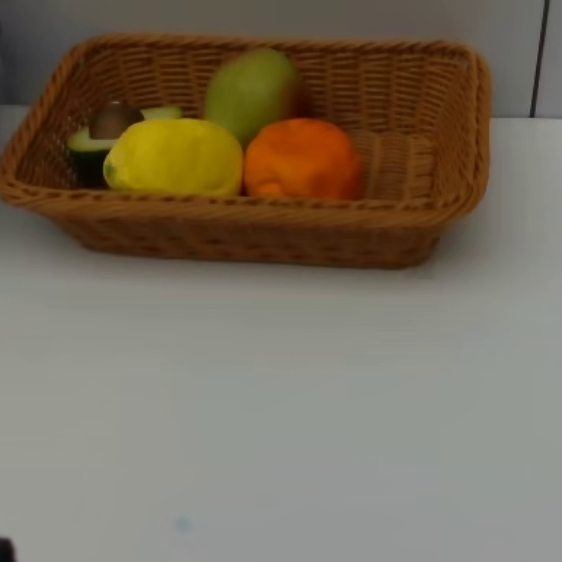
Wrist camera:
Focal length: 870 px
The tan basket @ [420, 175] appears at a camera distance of 60.8 cm.
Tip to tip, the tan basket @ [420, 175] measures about 29.7 cm.
